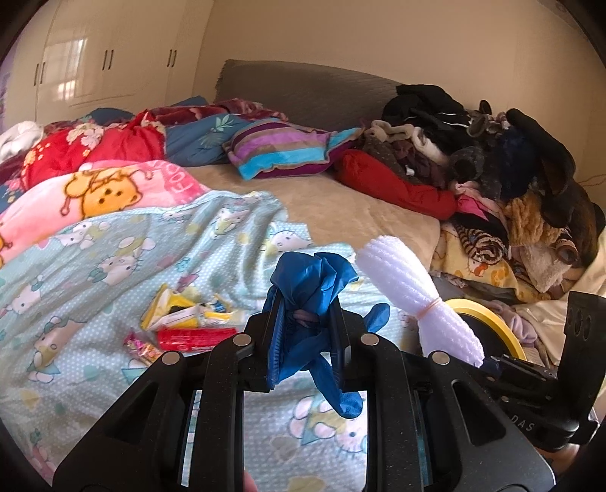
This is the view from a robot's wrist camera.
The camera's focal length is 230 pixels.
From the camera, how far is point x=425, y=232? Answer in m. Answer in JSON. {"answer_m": 0.68}
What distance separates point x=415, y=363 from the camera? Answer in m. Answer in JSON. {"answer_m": 0.07}
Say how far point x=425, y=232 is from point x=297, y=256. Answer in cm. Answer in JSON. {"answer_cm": 69}
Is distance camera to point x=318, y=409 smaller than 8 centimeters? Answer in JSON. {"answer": false}
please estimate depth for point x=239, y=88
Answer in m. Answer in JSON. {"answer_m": 1.67}
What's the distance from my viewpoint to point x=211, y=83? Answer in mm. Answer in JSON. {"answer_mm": 2074}
